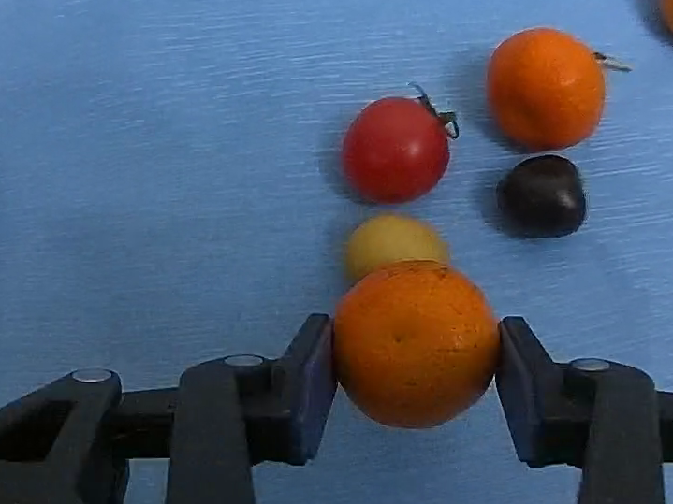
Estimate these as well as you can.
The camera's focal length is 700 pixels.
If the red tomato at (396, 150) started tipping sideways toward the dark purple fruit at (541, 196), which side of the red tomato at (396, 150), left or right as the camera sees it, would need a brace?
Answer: right
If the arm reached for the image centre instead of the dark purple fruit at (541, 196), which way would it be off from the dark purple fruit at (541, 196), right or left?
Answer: left
